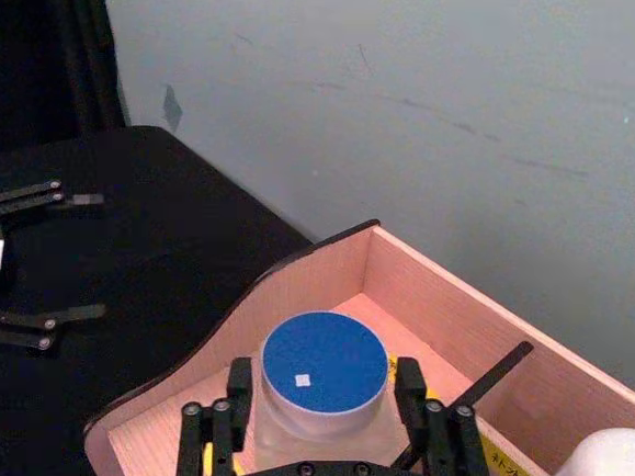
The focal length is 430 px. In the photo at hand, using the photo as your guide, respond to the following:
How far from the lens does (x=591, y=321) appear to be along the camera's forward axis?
27.8 cm

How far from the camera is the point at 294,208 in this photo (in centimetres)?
49.9

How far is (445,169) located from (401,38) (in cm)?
9.9

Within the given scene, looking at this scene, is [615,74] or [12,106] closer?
[615,74]

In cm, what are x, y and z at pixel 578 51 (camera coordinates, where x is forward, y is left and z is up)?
(23.0, -13.7, 9.9)

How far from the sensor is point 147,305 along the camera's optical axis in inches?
15.29

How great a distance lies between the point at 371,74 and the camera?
34.2 centimetres

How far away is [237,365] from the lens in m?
0.151

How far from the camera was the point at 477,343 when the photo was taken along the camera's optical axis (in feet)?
0.752

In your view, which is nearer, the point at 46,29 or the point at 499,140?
the point at 499,140

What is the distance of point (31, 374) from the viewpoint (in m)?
0.320

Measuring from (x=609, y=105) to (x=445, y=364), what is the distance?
0.164 m

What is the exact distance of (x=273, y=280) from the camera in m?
0.230

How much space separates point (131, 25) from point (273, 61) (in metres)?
0.387

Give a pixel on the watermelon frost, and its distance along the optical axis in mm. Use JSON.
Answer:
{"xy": [325, 382], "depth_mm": 144}

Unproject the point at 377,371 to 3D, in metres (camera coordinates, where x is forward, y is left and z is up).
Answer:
(0.147, -0.020, -0.045)

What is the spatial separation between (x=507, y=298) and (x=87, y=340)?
33.4 centimetres

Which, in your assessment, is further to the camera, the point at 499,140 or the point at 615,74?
the point at 499,140
